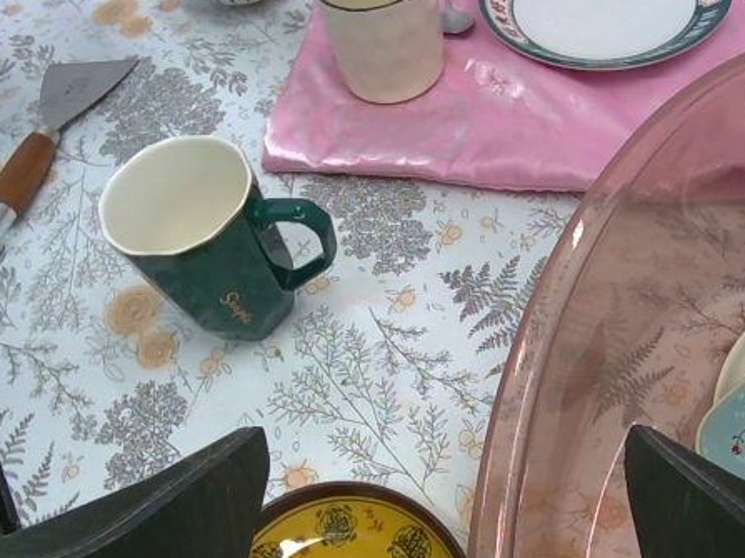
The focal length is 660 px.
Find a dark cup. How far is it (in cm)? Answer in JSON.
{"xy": [185, 210], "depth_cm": 34.8}
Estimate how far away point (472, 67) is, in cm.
51.2
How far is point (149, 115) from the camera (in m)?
0.545
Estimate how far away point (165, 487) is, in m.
0.103
